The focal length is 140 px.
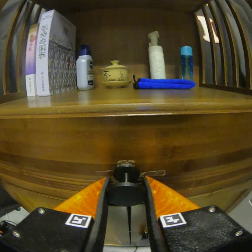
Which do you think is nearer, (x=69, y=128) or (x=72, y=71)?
(x=69, y=128)

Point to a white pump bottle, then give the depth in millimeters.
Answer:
(156, 56), 345 millimeters

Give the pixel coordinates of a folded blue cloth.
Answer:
(163, 83)

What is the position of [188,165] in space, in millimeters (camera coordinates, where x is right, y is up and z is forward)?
(71, -53, 149)

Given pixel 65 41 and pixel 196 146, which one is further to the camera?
pixel 65 41

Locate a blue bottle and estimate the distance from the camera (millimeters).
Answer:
(185,63), 339 millimeters

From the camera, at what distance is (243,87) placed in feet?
0.756

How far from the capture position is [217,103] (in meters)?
0.129

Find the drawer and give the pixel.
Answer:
(191, 162)

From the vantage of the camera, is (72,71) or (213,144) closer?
(213,144)

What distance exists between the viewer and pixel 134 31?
38.6 cm

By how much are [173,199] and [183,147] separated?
0.068 metres

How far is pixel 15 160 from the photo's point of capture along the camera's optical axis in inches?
6.09

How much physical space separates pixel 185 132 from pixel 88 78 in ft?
0.956

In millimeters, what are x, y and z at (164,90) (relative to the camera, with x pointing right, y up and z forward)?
(78, 82, 274)

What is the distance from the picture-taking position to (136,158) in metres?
0.145

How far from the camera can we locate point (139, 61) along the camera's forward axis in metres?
0.429

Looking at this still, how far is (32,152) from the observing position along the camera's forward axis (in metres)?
0.147

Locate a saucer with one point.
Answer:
(115, 84)

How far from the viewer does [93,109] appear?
0.132 metres

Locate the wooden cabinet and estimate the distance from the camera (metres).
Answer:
(52,148), 0.143 metres

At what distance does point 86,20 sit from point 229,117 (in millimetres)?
551

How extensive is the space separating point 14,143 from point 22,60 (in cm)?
27.4
